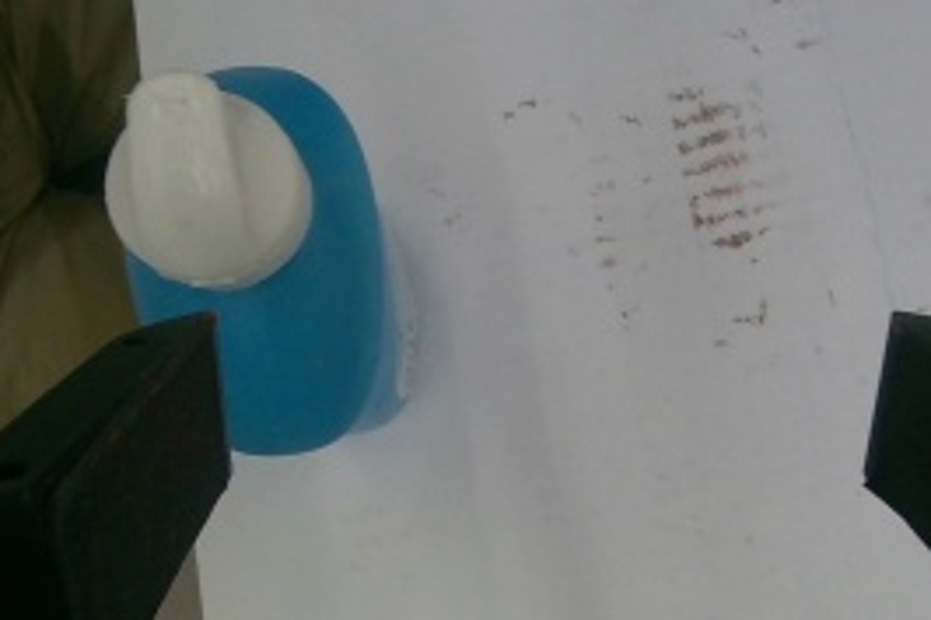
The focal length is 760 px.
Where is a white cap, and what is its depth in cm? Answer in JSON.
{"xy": [204, 180], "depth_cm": 12.3}
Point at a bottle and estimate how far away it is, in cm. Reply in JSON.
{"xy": [243, 204], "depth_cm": 12.6}
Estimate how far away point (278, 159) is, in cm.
13.2
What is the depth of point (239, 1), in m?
0.334
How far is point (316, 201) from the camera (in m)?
0.151
